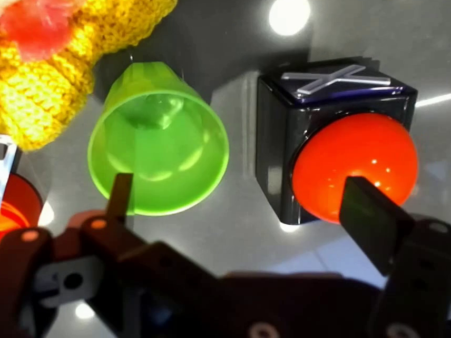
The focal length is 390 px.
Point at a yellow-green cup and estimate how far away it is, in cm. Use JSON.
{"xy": [159, 139], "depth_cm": 32.3}
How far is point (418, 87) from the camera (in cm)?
35.5
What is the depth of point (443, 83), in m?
0.35
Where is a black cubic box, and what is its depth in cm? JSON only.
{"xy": [314, 92], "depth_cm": 27.7}
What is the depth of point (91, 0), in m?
0.27
